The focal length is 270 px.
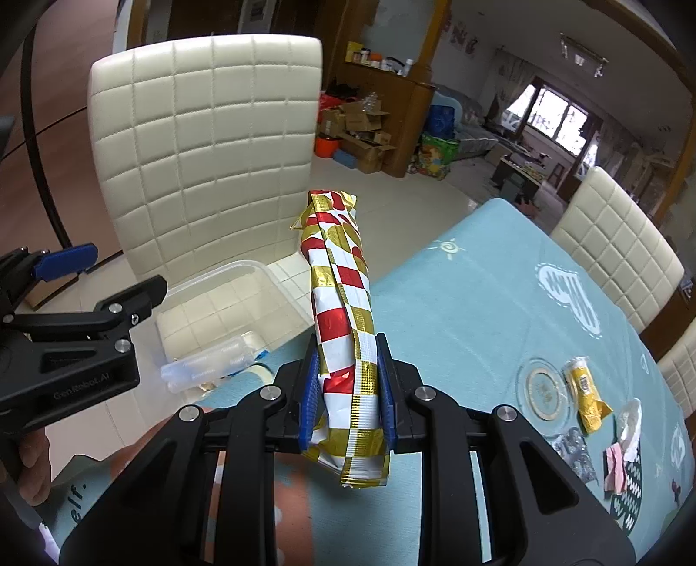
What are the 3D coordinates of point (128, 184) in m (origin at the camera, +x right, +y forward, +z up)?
(-0.313, 0.270, 0.135)

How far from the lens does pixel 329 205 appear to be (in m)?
0.17

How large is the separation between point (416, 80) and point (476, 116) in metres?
3.29

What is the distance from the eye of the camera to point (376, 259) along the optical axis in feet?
4.61

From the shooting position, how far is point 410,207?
184.7cm

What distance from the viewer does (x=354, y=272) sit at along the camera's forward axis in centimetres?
12.8

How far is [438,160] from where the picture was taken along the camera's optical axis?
2.21 m

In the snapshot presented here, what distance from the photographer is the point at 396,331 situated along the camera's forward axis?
8.08 inches

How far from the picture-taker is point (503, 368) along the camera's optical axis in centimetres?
20.0

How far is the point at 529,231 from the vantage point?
40.6 cm

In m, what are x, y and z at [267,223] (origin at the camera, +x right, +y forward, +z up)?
(-0.165, 0.529, 0.116)

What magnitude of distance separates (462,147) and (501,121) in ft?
9.18

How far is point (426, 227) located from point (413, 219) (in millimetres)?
98

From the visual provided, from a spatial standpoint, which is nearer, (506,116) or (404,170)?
(404,170)

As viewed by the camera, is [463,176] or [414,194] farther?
[463,176]

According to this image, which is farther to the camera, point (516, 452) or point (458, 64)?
point (458, 64)

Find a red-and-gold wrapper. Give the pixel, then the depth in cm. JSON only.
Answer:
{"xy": [342, 296], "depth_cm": 11.1}

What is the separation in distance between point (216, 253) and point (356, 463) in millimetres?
501

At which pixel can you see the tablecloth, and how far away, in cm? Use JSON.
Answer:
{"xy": [479, 305], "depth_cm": 24.5}
